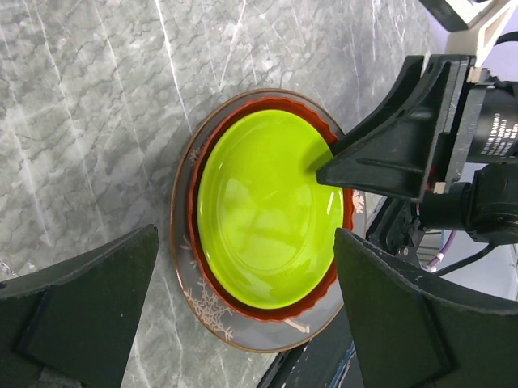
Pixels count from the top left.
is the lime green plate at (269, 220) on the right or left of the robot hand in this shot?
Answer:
right
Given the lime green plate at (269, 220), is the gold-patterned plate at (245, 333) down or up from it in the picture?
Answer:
down
